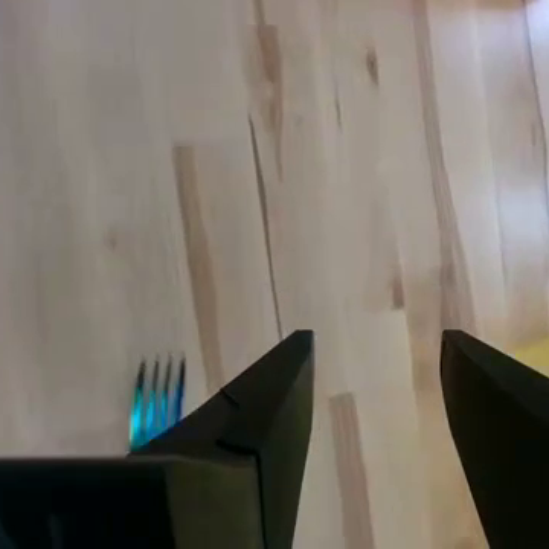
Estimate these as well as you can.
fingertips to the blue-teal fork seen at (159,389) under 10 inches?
yes
